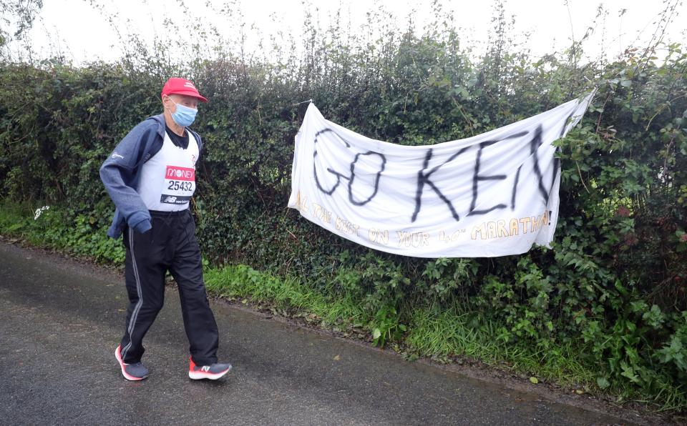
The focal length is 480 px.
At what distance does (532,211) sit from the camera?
3701mm

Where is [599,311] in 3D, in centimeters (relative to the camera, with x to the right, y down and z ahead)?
(190, 73, 358)

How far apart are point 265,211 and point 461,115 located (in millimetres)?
2384

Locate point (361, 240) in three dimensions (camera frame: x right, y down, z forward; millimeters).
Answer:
(163, 256, 4477)

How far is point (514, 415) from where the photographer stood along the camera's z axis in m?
3.23

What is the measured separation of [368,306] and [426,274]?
64 cm

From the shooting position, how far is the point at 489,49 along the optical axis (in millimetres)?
4039

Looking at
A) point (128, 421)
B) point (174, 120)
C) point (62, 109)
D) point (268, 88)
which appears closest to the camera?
point (128, 421)

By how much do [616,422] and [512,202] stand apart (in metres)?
1.66

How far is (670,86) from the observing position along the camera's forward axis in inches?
129

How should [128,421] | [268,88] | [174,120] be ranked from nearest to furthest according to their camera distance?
[128,421], [174,120], [268,88]

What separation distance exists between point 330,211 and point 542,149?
1997mm

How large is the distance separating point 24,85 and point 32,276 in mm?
3011

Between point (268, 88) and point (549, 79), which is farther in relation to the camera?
point (268, 88)

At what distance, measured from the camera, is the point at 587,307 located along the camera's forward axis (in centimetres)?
367

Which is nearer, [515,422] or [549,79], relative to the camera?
[515,422]

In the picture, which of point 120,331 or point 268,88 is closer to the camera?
point 120,331

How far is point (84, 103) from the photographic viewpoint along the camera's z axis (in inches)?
252

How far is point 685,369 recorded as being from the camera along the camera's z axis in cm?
317

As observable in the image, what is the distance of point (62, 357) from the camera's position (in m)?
3.69

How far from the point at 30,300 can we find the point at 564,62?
17.8 feet

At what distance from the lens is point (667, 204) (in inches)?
133

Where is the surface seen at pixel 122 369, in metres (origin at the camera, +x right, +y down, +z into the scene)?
(-1.59, 1.13, 3.46)
